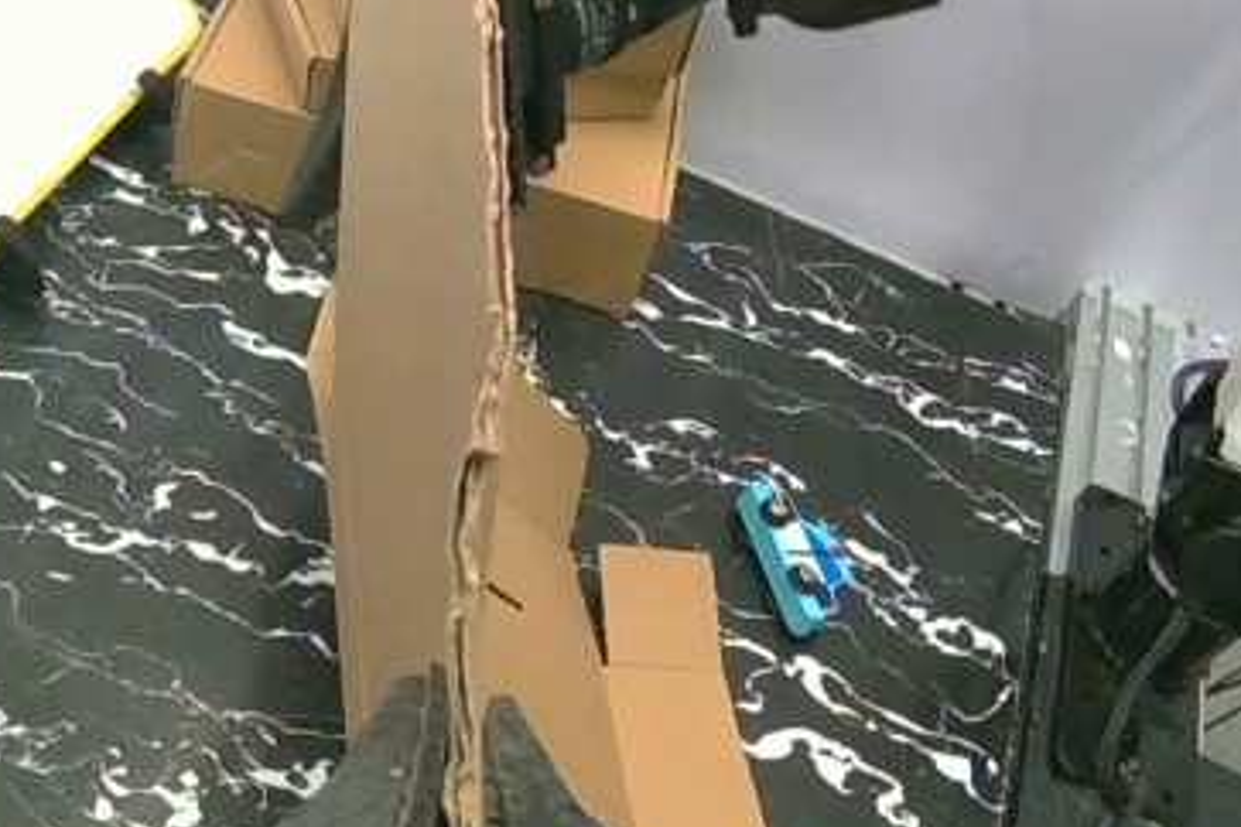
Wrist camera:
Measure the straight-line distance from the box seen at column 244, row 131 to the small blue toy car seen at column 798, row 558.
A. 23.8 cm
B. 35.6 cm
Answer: B. 35.6 cm
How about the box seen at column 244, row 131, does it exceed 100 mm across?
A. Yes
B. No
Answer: B. No
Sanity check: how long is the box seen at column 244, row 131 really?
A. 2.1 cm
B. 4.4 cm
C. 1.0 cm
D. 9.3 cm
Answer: D. 9.3 cm
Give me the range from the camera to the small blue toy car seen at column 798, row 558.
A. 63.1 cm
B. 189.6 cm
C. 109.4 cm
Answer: A. 63.1 cm
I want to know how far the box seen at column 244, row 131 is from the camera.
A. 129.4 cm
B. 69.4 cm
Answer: B. 69.4 cm
